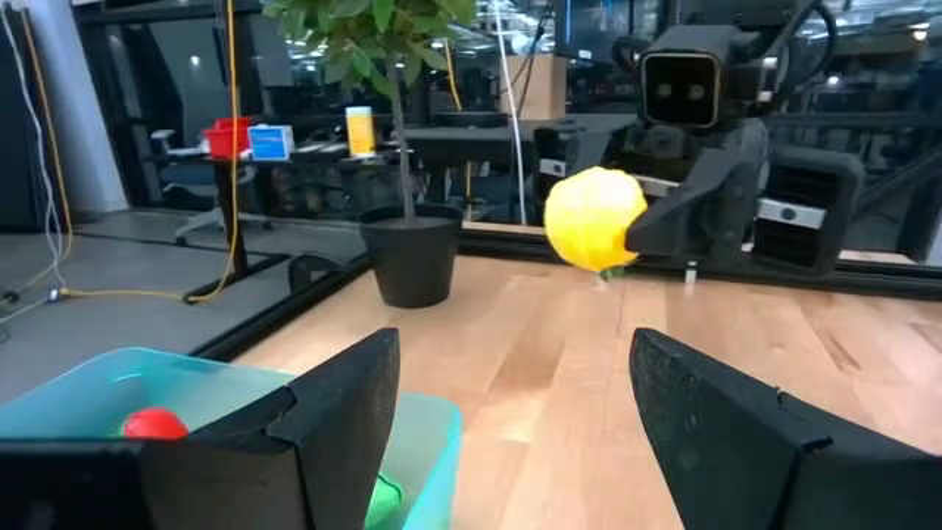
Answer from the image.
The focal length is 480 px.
Query: Horizontally speaking, is the red tomato at (152, 421) between the yellow lemon and the left edge of the image?
Result: yes
Query: Does nudging the red tomato at (152, 421) on its left side, as the camera sees it, move it farther or closer, relative to the yellow lemon?
Result: closer
